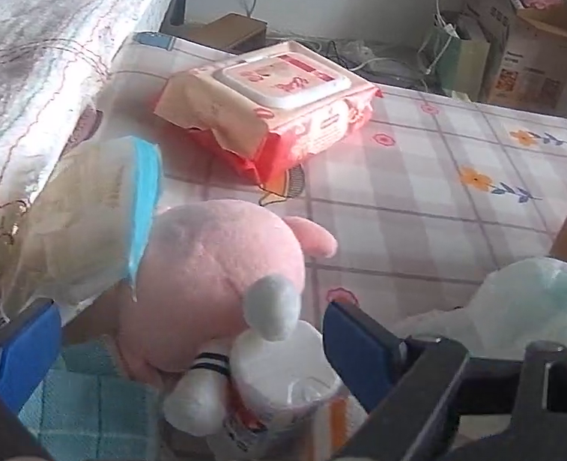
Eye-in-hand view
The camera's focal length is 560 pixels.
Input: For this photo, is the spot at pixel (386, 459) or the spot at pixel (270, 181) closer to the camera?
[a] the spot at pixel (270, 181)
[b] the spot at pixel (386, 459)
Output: b
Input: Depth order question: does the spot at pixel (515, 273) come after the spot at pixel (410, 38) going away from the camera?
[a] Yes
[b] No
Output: b
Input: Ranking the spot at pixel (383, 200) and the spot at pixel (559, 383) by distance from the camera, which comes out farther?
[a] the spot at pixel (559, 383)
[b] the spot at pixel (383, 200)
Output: b
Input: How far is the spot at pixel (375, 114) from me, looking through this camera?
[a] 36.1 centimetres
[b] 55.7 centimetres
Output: b
